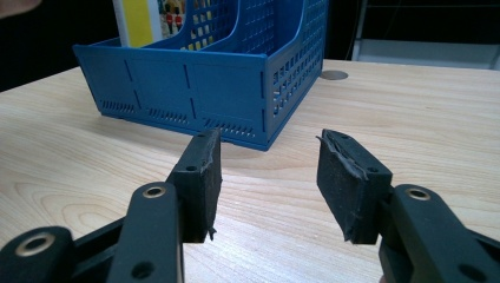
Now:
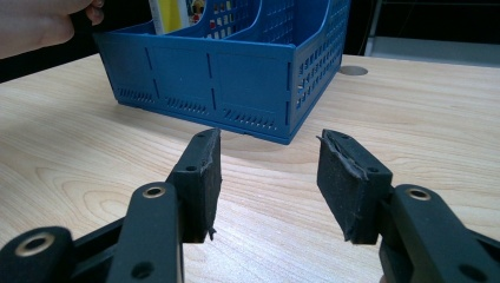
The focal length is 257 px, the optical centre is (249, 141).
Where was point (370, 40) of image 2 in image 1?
[357, 43]
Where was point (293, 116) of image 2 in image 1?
[270, 123]
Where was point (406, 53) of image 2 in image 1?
[392, 55]
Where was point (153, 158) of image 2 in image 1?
[134, 169]
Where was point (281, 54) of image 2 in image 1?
[253, 64]
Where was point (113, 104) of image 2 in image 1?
[96, 116]
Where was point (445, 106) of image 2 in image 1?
[420, 108]
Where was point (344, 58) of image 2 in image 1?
[326, 63]
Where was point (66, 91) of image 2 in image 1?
[50, 104]
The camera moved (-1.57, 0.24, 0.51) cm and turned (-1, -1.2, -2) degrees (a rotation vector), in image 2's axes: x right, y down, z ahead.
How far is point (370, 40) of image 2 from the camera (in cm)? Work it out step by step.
Same point in image 1: (357, 43)
Lens distortion: small
With the camera's turn undone = (357, 43) rotated by (1, 1.2, 2) degrees = (368, 41)
Shift in x = 368 - 370 = -2 px, too small to triangulate
Depth by eye ~ 161.2 cm
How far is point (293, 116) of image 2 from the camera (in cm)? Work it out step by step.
Same point in image 1: (270, 123)
Lens distortion: small
With the camera's turn undone = (270, 123) rotated by (1, 1.2, 2) degrees = (276, 119)
Shift in x = 276 - 293 = -17 px
Pixels from centre = 276 - 249 = 27 px
Depth = (focal length * move right - pixels from centre * move ahead) / shift = (257 * (-1.57) - 27 * 0.51) / (-17) = (-403.49 - 13.77) / (-17) = -417.26 / (-17) = 24.5 cm
